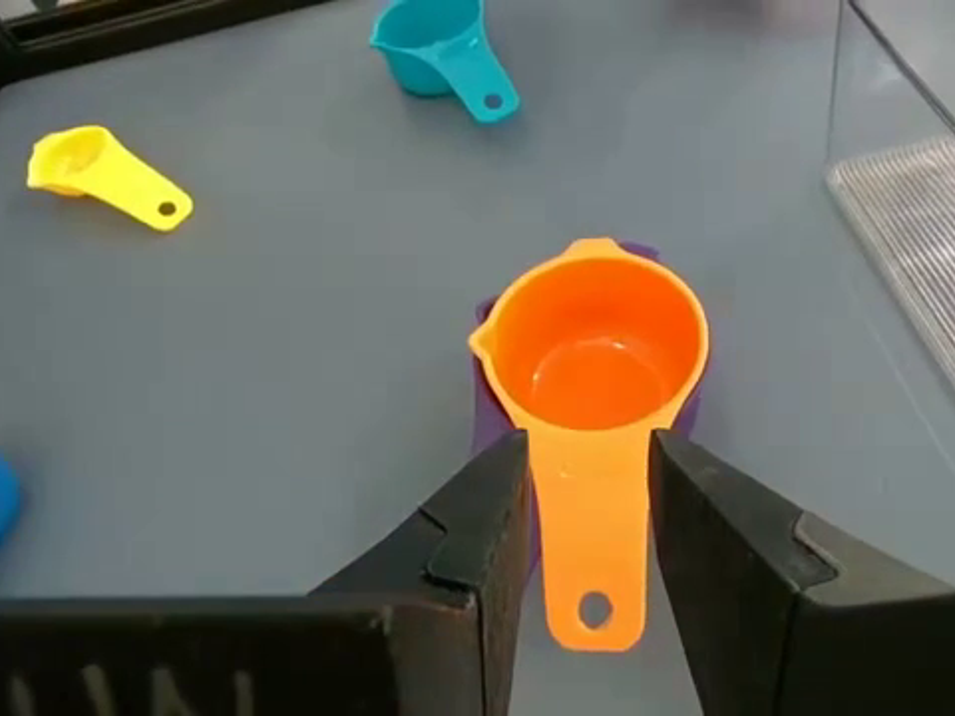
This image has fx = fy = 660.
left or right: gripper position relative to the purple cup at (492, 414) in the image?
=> Right.
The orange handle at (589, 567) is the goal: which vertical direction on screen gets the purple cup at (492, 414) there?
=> Down.
